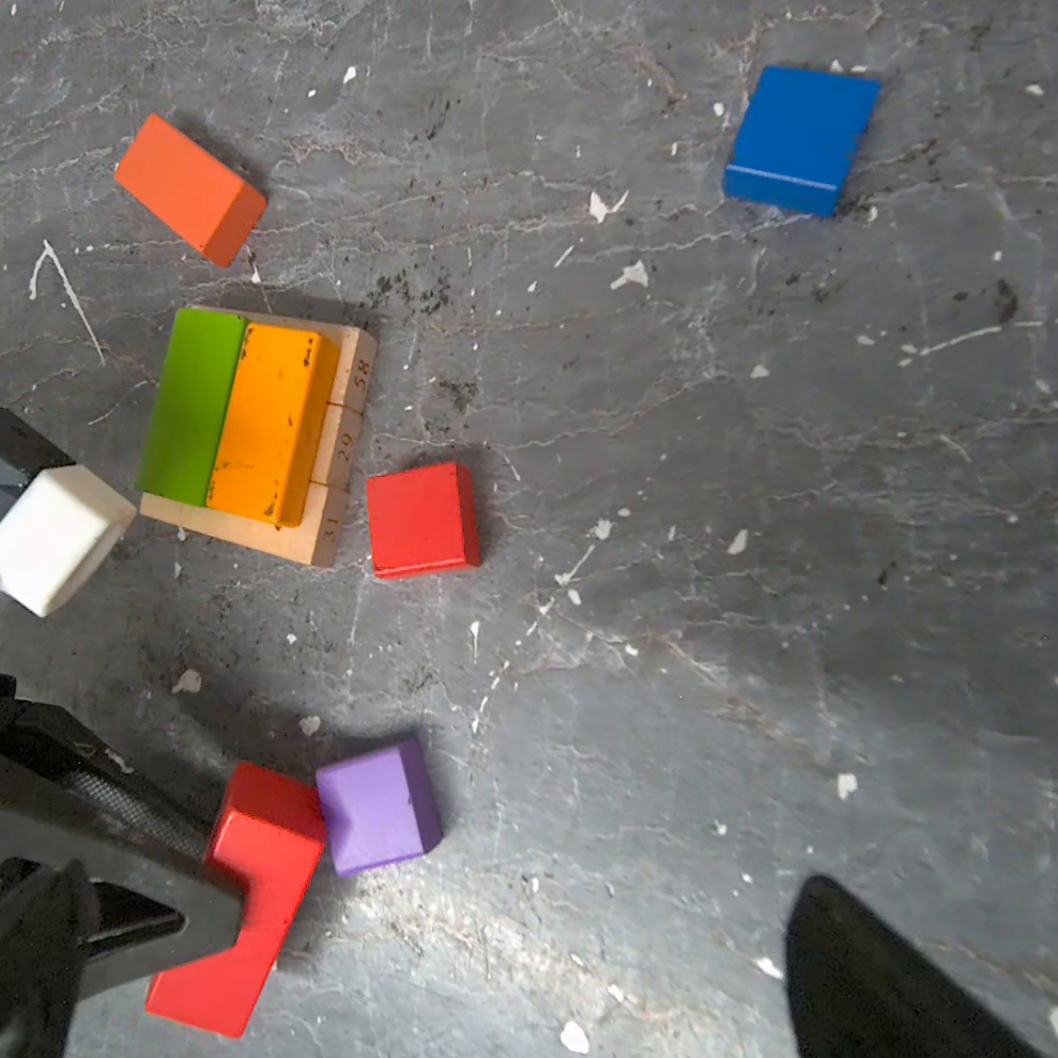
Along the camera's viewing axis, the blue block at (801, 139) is 19 cm out.
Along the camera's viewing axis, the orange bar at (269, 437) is 22 cm out.
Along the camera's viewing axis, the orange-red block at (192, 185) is 27 cm out.
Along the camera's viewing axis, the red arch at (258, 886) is 21 cm out.
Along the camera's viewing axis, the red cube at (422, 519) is 22 cm out.
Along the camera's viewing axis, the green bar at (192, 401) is 24 cm out.
